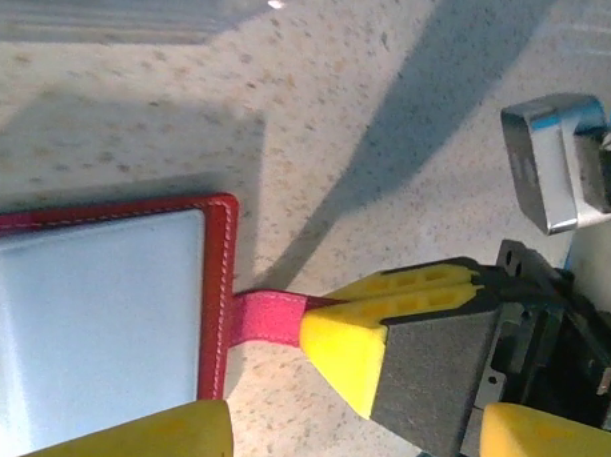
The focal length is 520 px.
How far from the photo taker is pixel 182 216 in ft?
0.493

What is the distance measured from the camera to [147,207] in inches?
5.89

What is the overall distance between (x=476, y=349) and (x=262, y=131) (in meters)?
0.099

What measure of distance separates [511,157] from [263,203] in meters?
0.088

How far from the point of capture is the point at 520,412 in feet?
0.261

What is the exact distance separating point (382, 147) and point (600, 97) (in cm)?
32.2

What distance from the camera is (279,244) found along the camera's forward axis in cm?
19.6

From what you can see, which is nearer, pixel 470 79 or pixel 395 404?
pixel 395 404

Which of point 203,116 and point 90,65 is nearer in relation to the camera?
point 90,65

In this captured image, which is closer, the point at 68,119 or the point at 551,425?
the point at 551,425

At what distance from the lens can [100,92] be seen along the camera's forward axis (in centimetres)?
13.1

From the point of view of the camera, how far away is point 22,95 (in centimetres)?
11.9

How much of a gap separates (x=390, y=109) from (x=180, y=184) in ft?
0.337

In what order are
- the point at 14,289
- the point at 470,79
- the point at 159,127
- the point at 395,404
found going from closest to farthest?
1. the point at 14,289
2. the point at 159,127
3. the point at 395,404
4. the point at 470,79

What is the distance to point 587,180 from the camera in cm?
14.7

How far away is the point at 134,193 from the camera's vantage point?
0.147 meters

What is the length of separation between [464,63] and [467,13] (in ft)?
0.077

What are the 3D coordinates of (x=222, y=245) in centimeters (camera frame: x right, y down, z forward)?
(-2.6, 0.6, 17.0)

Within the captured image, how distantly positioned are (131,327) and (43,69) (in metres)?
0.069

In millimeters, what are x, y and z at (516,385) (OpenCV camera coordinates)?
(70, 52, 165)

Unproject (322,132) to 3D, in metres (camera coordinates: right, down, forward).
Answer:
(0.006, -0.035, 0.193)

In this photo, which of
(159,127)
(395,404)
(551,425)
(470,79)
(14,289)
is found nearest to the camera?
(551,425)

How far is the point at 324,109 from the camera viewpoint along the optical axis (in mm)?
190
